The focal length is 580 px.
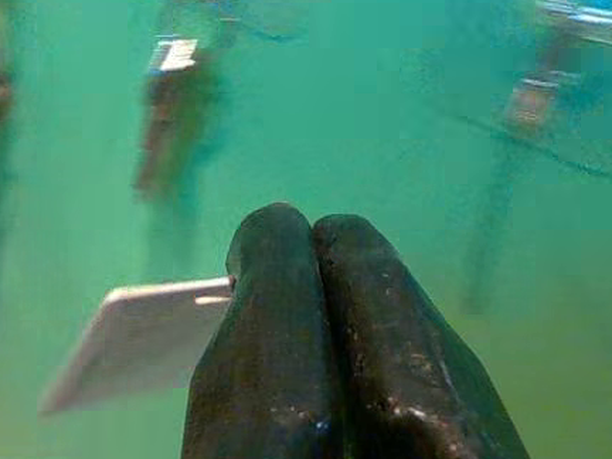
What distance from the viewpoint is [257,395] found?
5.9cm

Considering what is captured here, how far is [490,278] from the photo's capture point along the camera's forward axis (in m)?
0.141

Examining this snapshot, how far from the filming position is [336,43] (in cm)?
15.1

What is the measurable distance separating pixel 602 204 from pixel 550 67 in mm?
32

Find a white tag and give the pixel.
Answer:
(143,340)

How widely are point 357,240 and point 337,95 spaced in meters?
0.078

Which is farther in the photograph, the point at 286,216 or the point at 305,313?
the point at 286,216

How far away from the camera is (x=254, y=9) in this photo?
15.9cm

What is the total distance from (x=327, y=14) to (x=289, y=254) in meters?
0.095

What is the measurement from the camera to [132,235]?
0.200 metres

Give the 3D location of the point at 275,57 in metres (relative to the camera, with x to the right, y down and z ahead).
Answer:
(-0.009, -0.050, 0.160)

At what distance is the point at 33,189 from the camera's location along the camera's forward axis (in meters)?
0.229

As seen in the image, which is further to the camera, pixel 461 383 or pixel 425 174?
pixel 425 174

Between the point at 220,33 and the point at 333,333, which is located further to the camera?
the point at 220,33

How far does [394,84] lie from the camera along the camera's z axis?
145mm

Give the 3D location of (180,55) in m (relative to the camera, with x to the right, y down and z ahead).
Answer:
(-0.038, -0.053, 0.166)

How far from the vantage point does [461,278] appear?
0.144 meters

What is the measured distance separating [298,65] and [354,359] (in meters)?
0.110
